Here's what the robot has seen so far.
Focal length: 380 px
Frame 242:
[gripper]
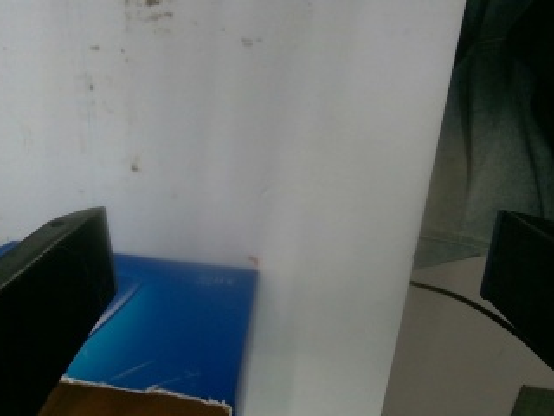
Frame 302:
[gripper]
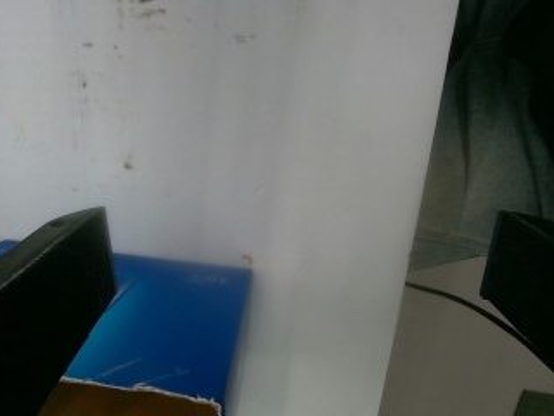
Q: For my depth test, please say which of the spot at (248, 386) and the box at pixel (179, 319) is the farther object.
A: The spot at (248, 386)
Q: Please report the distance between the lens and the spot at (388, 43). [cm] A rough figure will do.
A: 30cm
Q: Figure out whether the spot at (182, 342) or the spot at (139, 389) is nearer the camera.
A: The spot at (139, 389)
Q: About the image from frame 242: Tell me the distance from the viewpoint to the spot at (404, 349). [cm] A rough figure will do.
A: 116cm
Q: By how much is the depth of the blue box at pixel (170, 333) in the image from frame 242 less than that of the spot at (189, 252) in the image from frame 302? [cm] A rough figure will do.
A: 10cm
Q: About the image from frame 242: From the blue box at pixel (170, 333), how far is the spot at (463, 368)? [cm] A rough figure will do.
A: 120cm
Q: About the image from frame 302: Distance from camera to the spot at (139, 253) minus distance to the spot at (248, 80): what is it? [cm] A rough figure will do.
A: 5cm
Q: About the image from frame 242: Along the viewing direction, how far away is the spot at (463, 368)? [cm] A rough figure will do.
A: 118cm
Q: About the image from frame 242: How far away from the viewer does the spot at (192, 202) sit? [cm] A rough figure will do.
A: 34cm
